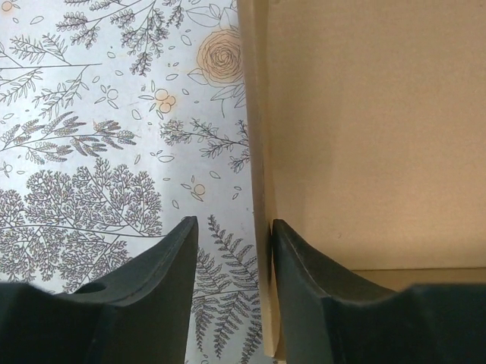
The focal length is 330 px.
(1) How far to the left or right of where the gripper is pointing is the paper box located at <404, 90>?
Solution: Right 9.3 centimeters.
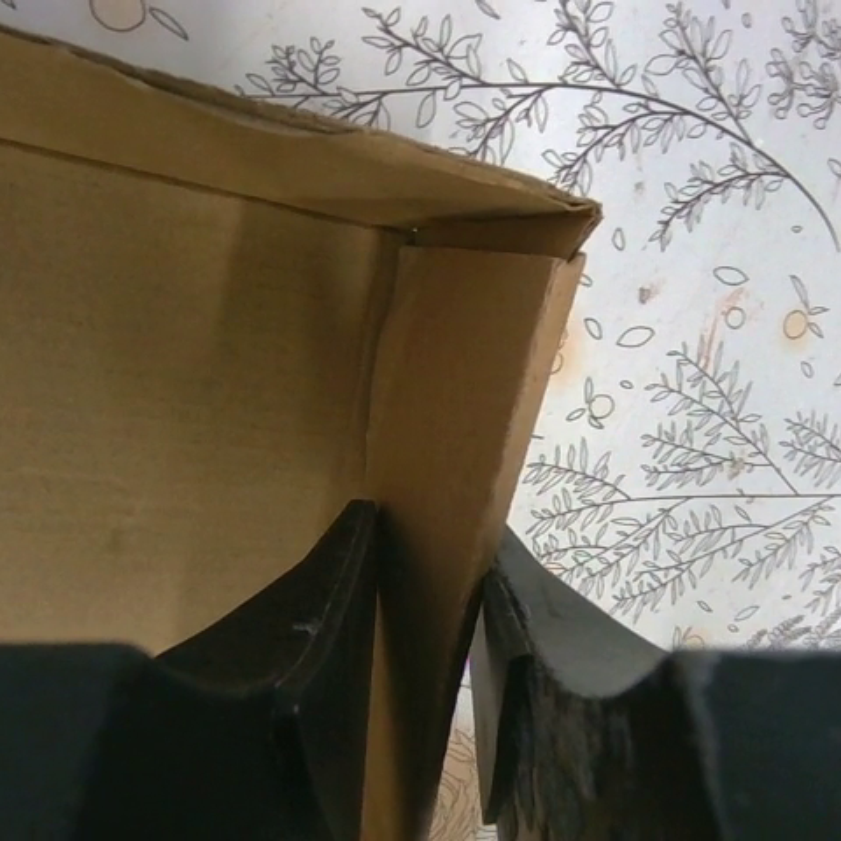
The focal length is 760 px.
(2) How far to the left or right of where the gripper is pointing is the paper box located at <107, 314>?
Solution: Left 5.7 centimeters.
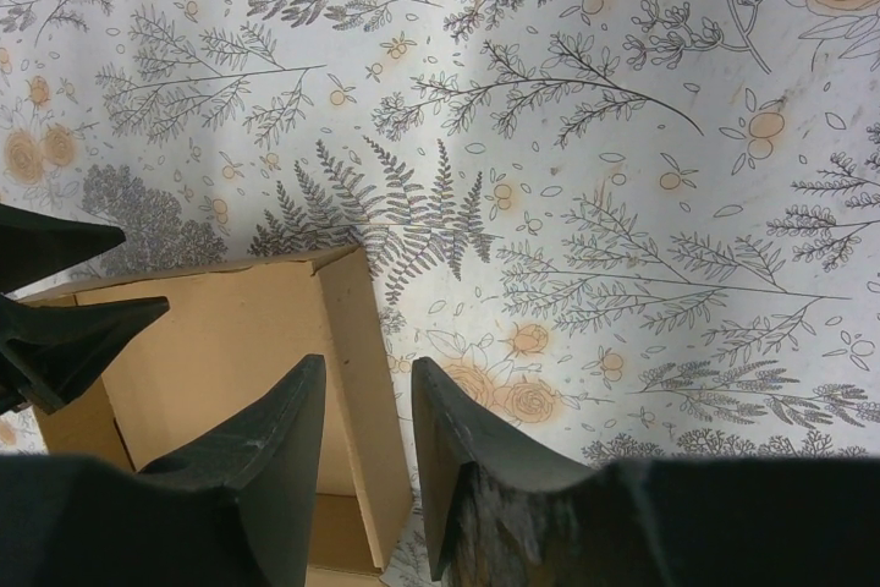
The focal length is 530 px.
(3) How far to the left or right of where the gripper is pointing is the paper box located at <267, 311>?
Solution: Left 6.9 centimeters.
